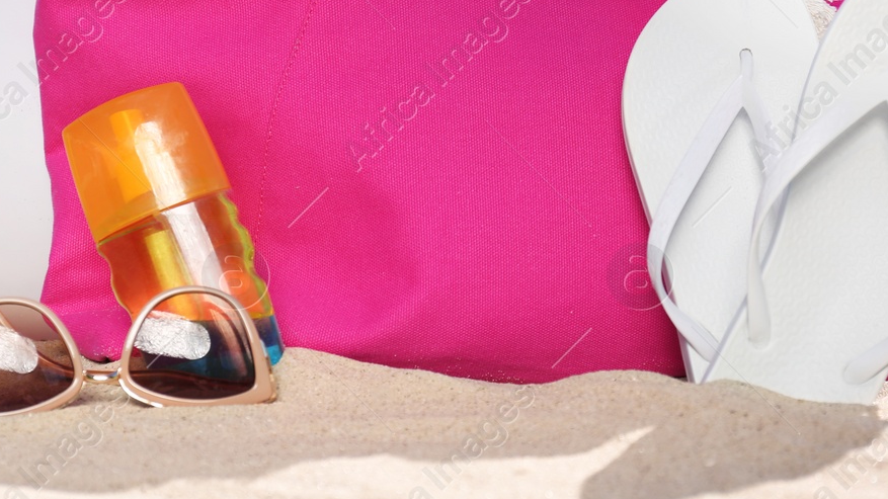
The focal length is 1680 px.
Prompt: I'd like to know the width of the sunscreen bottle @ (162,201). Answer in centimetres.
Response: roughly 7.5 centimetres

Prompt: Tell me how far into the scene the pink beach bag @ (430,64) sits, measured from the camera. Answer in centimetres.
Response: Roughly 83.3 centimetres from the viewpoint.

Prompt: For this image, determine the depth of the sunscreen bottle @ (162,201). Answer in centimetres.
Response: The camera is 83.1 centimetres from the sunscreen bottle @ (162,201).

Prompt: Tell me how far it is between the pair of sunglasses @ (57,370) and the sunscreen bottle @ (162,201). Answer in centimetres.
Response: Somewhere around 9.5 centimetres.

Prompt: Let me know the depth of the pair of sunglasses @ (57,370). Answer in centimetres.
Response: 80.1 centimetres from the camera.

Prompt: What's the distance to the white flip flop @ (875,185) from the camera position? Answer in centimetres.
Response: Somewhere near 80.6 centimetres.

